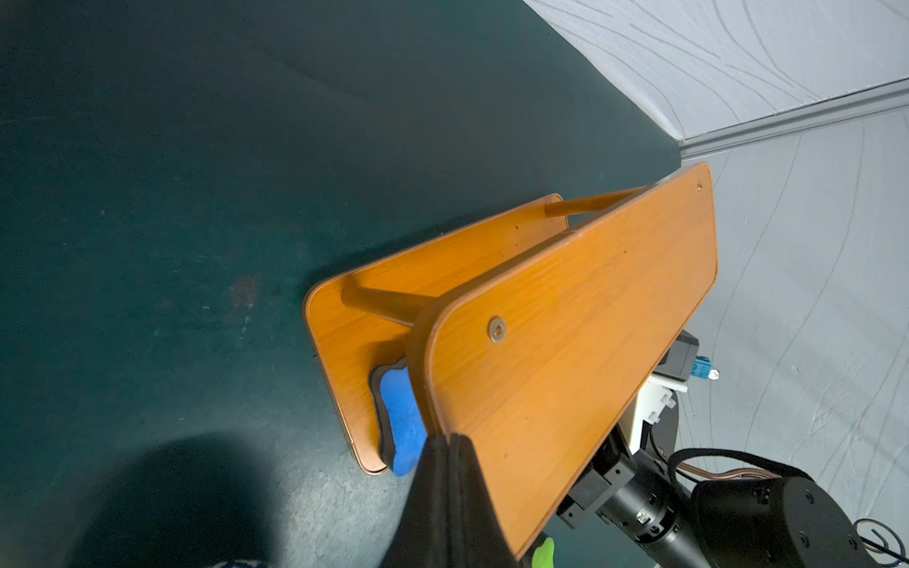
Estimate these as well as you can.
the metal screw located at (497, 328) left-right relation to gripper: right
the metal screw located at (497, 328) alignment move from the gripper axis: right by 1.4 centimeters and up by 3.1 centimeters
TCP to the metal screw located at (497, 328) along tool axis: 1.7 centimeters
